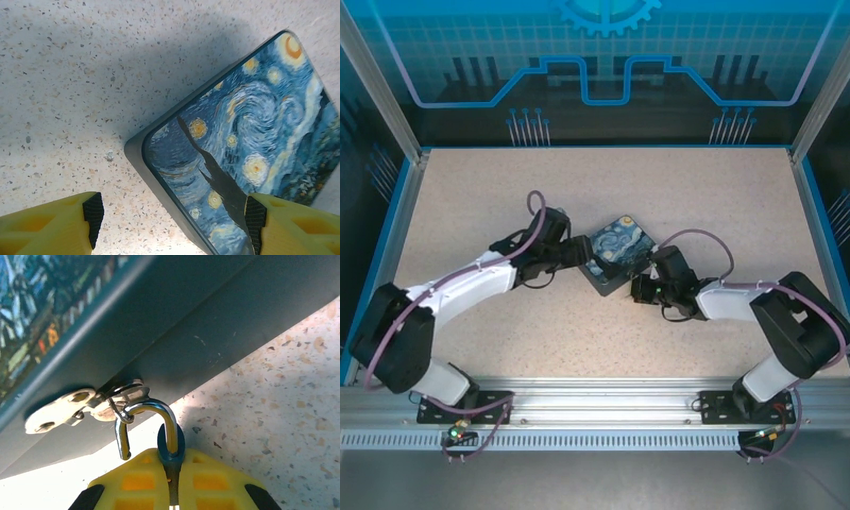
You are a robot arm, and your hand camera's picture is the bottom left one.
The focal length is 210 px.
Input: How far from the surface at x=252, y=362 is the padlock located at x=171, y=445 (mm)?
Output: 49 millimeters.
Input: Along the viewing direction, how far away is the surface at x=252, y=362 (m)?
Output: 0.089 meters.
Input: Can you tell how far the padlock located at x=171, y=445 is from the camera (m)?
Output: 0.076 meters.
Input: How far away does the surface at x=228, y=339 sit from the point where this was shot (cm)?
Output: 7.1 centimeters.
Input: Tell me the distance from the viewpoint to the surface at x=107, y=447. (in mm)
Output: 131 millimeters.
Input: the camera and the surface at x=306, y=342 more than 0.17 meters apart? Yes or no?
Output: No.
